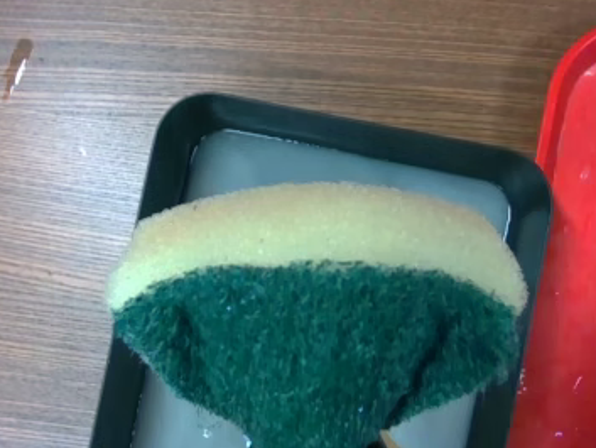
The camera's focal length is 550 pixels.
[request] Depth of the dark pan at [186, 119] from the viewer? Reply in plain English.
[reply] 27.2 cm or so.
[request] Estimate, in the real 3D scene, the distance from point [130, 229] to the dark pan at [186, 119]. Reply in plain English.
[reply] Just about 7.2 cm.
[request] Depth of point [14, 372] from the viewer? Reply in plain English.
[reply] Around 30.3 cm.
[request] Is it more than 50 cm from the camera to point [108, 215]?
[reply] no
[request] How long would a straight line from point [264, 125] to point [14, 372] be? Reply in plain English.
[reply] The distance is about 19.2 cm.
